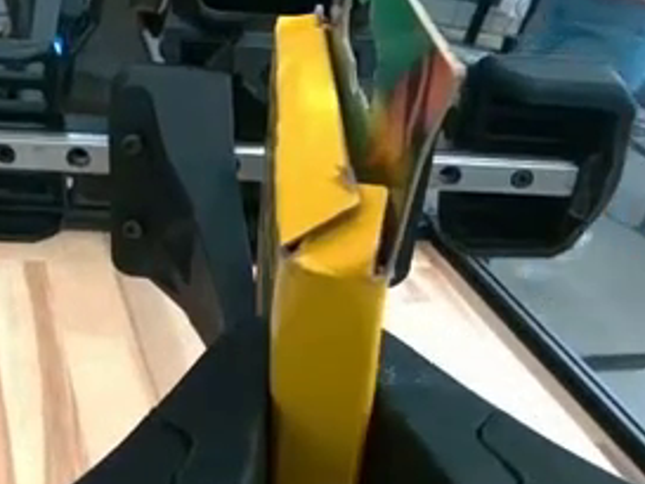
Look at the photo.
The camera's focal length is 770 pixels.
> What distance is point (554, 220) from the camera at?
0.228 meters.
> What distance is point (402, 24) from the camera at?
0.089 meters.
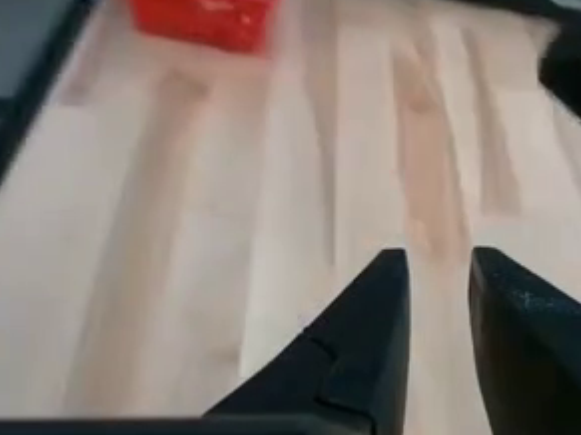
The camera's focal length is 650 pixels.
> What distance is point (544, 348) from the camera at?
0.073 meters.
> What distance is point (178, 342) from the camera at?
0.332 meters.
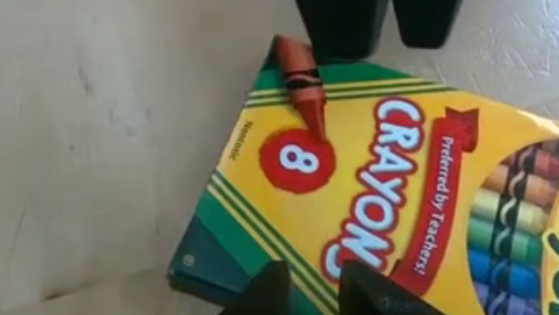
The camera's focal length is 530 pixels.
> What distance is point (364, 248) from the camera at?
0.118 meters.
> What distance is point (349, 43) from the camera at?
0.101 meters.
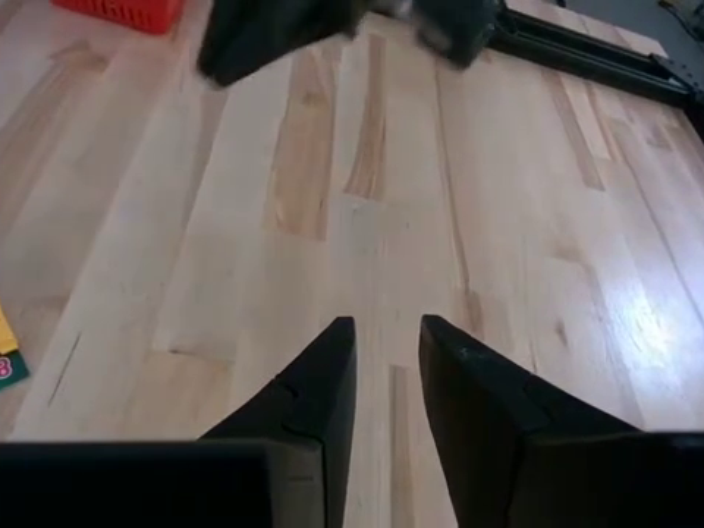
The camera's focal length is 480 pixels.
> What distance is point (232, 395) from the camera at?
0.243 meters.
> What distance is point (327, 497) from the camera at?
0.064 meters.
